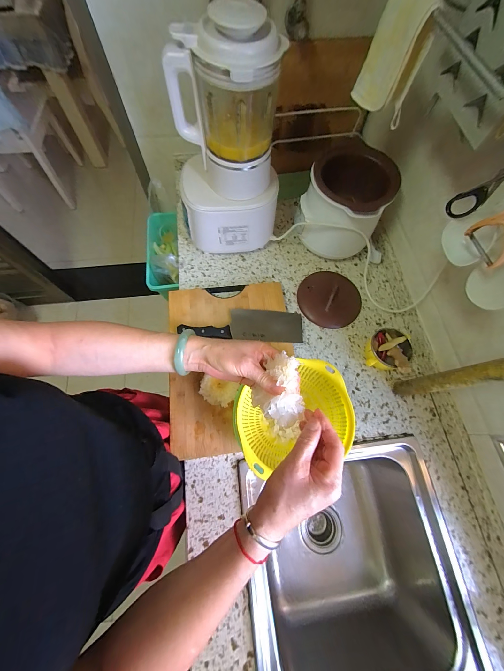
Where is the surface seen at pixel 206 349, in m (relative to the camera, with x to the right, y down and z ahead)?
(-0.061, 0.018, 0.335)

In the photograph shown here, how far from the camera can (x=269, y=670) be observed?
42.4cm

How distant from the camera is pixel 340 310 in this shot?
0.66 meters

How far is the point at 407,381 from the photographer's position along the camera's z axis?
55.1 centimetres

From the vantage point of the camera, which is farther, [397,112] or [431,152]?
[431,152]

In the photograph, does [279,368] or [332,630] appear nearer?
[279,368]

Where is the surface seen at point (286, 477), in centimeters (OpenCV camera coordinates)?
(3.6, 14.9, 26.2)

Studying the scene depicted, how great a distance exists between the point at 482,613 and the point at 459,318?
548 mm

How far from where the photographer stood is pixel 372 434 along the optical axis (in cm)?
55.9

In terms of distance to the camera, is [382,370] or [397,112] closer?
[397,112]

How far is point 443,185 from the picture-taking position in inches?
20.09

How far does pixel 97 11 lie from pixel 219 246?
500 mm

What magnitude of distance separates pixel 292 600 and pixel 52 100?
265.0cm

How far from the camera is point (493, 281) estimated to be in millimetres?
338

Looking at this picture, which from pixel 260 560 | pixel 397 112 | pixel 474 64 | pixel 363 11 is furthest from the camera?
pixel 363 11

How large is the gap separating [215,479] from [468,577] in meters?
0.52

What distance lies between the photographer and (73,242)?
1.86 metres

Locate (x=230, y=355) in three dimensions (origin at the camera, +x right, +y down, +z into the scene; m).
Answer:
(-0.029, 0.026, 0.327)

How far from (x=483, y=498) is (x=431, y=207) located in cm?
61.5

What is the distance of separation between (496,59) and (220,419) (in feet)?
2.22

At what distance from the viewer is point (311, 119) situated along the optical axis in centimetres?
68.5

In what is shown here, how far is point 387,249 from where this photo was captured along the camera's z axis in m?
0.70

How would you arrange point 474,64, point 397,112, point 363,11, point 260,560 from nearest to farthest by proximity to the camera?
point 260,560
point 474,64
point 397,112
point 363,11
